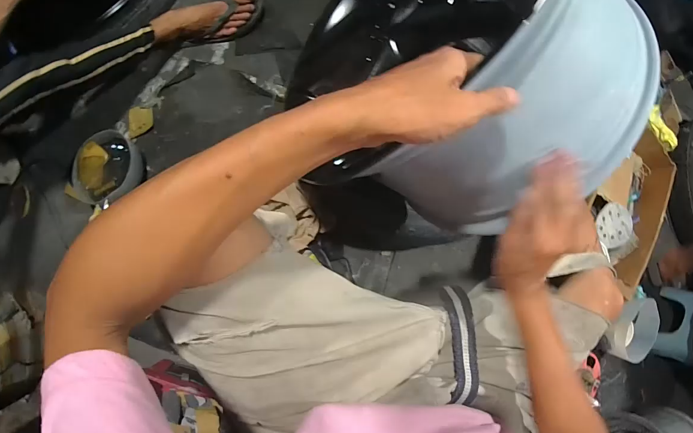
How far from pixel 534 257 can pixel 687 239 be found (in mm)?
971

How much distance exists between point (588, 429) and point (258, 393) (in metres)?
0.36

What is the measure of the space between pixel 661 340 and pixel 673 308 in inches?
8.89

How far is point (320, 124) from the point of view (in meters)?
0.21

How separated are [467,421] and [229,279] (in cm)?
29.9

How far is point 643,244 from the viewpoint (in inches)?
29.30

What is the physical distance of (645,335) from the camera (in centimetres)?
66.5

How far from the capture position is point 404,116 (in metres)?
0.21

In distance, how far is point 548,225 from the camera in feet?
1.14

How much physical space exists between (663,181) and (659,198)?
62mm

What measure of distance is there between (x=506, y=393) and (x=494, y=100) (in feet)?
1.26

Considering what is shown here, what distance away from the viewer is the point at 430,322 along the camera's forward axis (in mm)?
429

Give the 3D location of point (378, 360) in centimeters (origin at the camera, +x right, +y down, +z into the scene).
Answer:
(3.1, 15.6, 38.0)

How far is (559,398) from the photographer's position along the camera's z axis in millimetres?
320

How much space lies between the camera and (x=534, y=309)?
365 millimetres

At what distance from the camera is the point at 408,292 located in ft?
2.52

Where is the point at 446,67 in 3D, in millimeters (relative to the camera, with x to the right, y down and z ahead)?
(63, -104, 232)

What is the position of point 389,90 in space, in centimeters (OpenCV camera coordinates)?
(2.3, -7.7, 21.6)
